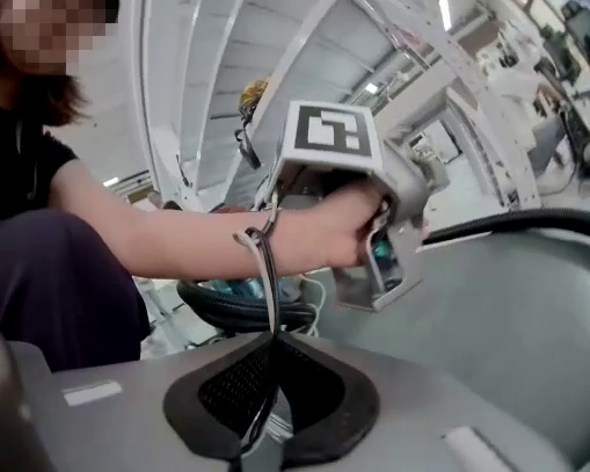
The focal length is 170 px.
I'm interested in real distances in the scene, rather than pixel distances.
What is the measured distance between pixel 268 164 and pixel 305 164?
1.107m

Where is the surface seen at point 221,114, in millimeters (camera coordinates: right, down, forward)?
(-463, -813, 970)

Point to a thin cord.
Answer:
[268, 273]

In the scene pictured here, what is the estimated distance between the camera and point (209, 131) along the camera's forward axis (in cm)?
103.4

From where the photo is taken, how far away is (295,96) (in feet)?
2.096

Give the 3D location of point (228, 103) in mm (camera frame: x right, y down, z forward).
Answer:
(-403, -855, 929)

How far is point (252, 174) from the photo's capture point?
108.4 centimetres

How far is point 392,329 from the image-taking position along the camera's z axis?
0.266 m

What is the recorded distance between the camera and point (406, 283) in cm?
12.7

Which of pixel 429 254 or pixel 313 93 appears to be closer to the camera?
pixel 429 254

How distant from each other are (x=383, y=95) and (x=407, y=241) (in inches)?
233.86

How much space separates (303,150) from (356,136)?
0.132 ft

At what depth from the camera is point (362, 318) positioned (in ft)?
1.116

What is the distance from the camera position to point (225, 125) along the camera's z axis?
109.6cm

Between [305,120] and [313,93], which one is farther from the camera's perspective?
[313,93]

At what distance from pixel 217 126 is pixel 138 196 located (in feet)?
9.594

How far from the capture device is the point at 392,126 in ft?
1.254

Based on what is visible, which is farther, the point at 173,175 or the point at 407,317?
the point at 173,175
